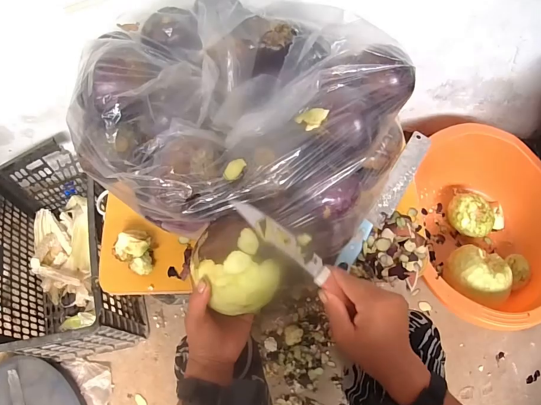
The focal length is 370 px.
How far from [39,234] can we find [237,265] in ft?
2.703

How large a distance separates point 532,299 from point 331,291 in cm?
69.8

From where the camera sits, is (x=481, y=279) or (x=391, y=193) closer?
(x=391, y=193)

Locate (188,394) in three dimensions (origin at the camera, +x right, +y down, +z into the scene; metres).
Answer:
(-0.091, 0.207, 0.350)

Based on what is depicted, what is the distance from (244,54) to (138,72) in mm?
155

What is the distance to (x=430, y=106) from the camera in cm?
89.2

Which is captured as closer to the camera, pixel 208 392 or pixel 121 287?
pixel 208 392

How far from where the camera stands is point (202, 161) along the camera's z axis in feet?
1.360

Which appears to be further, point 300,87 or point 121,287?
point 121,287

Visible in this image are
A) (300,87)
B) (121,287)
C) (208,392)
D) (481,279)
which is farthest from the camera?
(481,279)

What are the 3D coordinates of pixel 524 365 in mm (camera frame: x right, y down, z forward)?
(672, 403, 714)

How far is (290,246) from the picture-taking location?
357 millimetres

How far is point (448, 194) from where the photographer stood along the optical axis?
3.090ft

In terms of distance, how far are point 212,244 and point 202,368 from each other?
14.0 cm

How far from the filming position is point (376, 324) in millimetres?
308

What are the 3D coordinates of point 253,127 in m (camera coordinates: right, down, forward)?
(-0.019, -0.086, 0.416)

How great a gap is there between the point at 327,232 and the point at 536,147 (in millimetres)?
896

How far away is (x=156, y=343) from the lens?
0.822 m

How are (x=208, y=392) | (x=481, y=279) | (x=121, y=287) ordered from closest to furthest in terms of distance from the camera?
1. (x=208, y=392)
2. (x=121, y=287)
3. (x=481, y=279)

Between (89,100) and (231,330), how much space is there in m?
0.320

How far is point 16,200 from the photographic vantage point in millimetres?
833

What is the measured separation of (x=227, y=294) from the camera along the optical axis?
369 millimetres

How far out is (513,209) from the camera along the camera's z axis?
0.868 m
